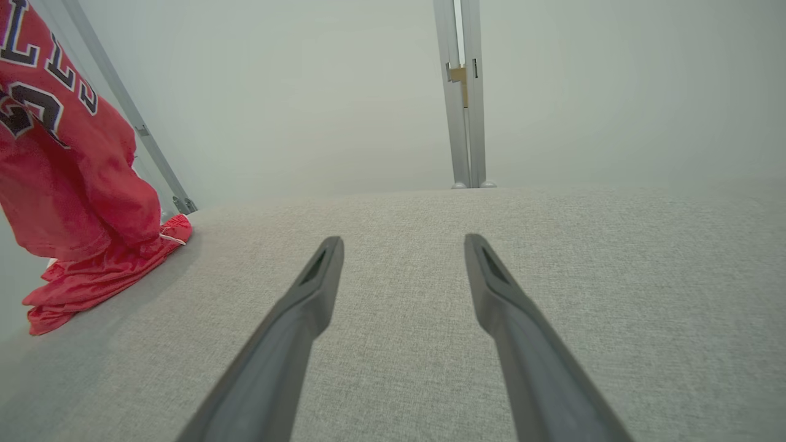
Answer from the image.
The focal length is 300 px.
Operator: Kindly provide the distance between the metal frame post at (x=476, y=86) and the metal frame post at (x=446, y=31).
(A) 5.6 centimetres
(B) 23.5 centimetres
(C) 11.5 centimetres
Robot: C
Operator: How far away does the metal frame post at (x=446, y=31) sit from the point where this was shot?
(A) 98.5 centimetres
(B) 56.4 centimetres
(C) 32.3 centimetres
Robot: B
